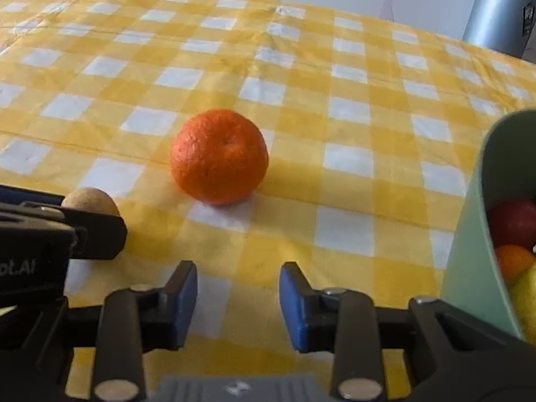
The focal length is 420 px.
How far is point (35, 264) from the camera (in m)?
0.089
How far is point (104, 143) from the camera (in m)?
0.240
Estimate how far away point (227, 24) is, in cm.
37.9
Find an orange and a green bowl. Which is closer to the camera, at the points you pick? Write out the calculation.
Orange: pixel (219, 153), depth ~ 19.0 cm
Green bowl: pixel (533, 130), depth ~ 15.9 cm
Compare the depths: 15.9 < 19.0
Closer to the camera: green bowl
